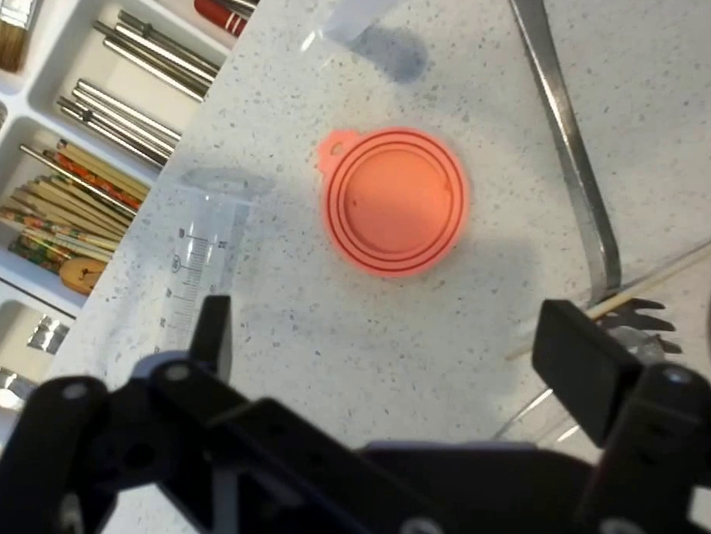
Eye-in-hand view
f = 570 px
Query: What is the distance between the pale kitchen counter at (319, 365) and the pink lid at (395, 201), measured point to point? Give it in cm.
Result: around 11.5 cm
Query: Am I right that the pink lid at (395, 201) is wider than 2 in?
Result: yep
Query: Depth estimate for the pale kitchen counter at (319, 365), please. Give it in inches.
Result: around 14.4 in
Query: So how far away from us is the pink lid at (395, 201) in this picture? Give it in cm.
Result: around 35.1 cm
